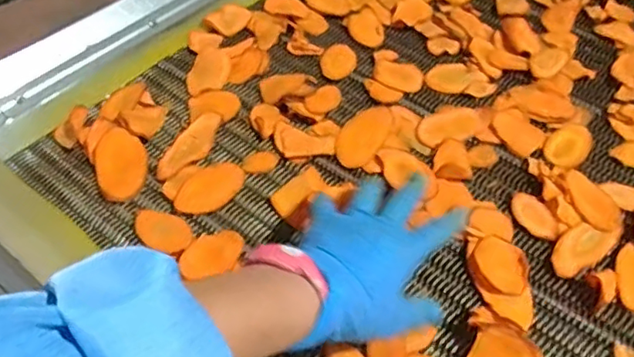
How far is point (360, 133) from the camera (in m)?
0.552
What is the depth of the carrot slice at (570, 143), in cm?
54.3
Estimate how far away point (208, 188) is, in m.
0.509
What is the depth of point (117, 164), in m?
0.516
